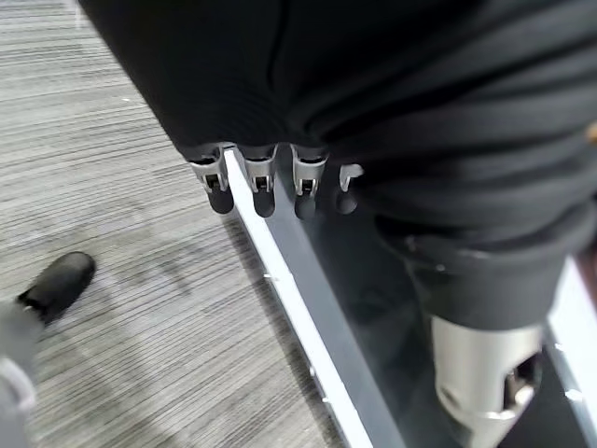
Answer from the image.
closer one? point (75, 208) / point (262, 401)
point (75, 208)
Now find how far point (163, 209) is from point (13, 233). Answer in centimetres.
around 24.4 cm
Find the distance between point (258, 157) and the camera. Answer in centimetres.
around 13.3 cm
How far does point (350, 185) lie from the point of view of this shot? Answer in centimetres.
around 6.9 cm
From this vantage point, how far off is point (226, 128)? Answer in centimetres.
around 7.8 cm
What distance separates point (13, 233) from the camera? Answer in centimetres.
around 50.3 cm
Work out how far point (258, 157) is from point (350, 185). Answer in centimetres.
around 7.6 cm
